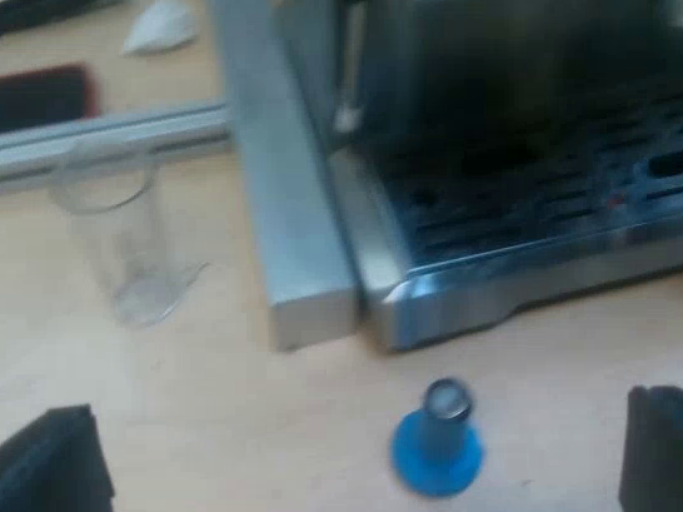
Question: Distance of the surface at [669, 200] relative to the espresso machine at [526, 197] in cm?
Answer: about 8.6 cm

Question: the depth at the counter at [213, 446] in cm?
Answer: about 43.3 cm

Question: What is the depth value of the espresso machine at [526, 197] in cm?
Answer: about 47.3 cm

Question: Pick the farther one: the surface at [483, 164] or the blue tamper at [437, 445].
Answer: the surface at [483, 164]

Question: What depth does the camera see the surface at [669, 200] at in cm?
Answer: about 47.0 cm

